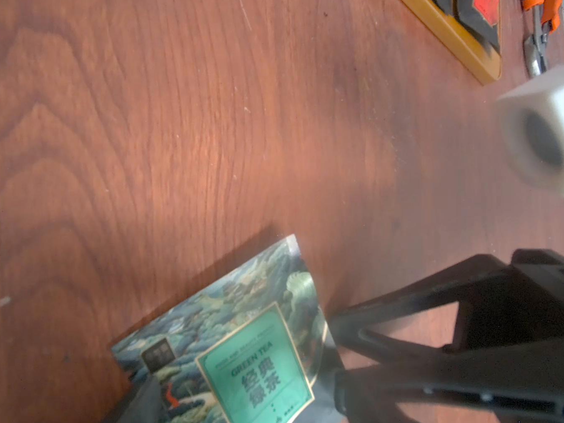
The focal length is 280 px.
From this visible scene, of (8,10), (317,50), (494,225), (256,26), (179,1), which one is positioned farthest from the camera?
(494,225)

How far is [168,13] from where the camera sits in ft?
0.366

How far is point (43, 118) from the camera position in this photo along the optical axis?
0.273 ft

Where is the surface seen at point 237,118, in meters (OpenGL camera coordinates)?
(-0.020, 0.038, -0.126)

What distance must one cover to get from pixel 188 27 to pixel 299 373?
14.8 centimetres

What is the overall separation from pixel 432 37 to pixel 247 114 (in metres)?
0.202

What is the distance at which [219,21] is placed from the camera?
0.412 feet

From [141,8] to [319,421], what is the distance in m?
0.182

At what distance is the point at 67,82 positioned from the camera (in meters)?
0.088

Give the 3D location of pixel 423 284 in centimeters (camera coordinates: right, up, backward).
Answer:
(6.4, -3.2, -13.3)

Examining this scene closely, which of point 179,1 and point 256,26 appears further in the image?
point 256,26

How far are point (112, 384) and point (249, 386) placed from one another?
51 millimetres

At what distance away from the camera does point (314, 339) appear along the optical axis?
0.445 feet

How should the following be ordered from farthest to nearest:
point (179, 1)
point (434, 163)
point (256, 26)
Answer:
point (434, 163) → point (256, 26) → point (179, 1)

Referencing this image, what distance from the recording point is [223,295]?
0.111m

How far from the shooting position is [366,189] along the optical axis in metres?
0.178

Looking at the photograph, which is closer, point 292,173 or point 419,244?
point 292,173

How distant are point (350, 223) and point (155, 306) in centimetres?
11.2

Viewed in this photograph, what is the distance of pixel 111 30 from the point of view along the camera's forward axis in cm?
9.8

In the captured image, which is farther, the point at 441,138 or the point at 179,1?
the point at 441,138

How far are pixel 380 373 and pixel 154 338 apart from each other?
0.272ft

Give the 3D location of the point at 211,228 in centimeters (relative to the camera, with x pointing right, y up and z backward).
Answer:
(-3.0, -0.7, -11.3)

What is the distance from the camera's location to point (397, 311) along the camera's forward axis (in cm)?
13.3
